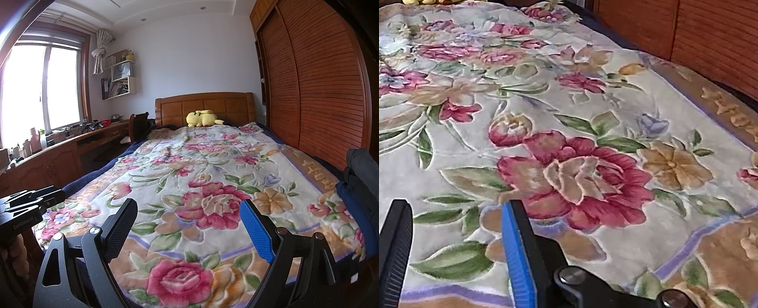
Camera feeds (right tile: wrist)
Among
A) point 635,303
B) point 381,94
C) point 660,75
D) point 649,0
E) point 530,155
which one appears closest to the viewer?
point 635,303

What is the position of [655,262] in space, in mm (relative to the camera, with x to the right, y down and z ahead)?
(119, 139, 428)

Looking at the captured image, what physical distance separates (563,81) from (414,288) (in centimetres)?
69.8

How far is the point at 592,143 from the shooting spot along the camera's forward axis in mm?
674

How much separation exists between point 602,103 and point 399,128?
0.475 m

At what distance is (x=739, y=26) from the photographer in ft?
3.232

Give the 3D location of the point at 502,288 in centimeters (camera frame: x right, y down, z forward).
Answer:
(-6.5, 14.8, 35.8)

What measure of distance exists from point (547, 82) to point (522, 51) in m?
0.308

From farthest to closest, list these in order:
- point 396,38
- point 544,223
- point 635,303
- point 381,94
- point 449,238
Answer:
point 396,38 → point 381,94 → point 544,223 → point 449,238 → point 635,303

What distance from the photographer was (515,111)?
71.9cm

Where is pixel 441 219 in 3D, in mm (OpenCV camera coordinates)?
(-164, 89, 430)

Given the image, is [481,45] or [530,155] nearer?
[530,155]

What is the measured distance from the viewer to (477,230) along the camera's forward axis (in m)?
0.429

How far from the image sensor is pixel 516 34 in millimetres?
1275

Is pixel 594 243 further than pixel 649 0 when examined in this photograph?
No

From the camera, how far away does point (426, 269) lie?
1.165 ft

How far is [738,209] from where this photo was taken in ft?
1.804

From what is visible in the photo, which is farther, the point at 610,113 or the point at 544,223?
the point at 610,113

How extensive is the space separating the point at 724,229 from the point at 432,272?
42.7 cm

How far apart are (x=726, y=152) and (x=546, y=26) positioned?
1023 mm

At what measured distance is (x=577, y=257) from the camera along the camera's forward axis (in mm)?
421

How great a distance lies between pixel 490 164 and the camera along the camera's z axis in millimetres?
558

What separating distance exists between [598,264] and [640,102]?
1.804ft
